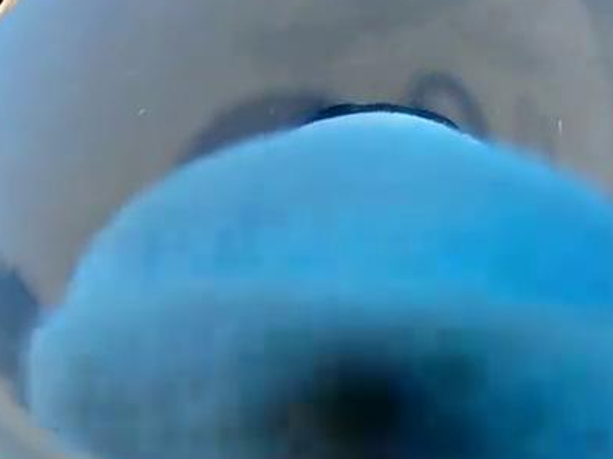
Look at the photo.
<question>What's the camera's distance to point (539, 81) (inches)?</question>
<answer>Maybe 4.4 in.</answer>
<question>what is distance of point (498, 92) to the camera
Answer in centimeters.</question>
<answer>It's roughly 11.6 cm from the lens.</answer>
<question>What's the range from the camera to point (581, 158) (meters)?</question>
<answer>Somewhere near 0.108 m.</answer>
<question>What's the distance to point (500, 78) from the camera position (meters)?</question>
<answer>It's roughly 0.115 m from the lens.</answer>
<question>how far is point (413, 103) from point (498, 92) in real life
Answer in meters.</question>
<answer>approx 0.039 m</answer>
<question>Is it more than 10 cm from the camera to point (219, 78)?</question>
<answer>Yes.</answer>
